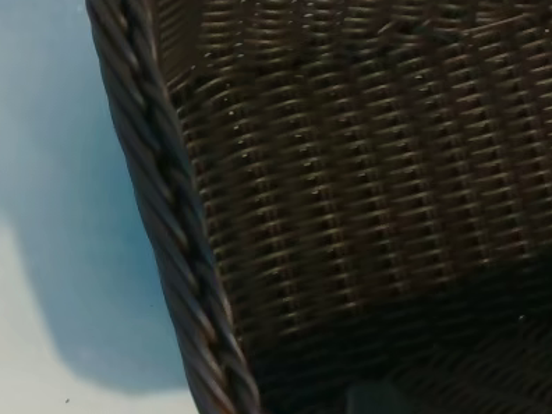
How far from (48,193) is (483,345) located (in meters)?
0.124

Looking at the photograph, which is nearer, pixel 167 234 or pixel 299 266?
pixel 167 234

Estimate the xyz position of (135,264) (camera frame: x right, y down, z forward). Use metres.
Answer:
(-0.037, 0.015, 0.189)

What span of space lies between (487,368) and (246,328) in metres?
0.064

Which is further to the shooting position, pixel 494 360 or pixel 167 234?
pixel 494 360

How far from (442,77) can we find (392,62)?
0.017 metres

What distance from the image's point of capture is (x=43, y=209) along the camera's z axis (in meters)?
0.182

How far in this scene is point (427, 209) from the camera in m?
0.205

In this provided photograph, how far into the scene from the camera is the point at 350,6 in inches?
7.45

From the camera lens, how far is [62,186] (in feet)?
0.605

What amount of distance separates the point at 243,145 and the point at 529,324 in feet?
0.318

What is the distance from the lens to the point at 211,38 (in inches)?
7.16

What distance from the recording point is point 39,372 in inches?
6.97

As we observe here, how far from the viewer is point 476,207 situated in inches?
8.27

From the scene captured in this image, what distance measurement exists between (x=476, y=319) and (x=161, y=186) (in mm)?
112

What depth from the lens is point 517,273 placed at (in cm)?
21.2

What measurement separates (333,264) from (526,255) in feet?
0.200

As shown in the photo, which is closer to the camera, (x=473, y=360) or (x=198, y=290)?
(x=198, y=290)

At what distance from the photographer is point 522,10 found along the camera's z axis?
0.726ft

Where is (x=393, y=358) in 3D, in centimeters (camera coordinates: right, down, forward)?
(3.1, 4.1, 19.6)

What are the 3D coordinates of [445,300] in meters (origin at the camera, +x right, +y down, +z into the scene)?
(0.047, 0.026, 0.203)
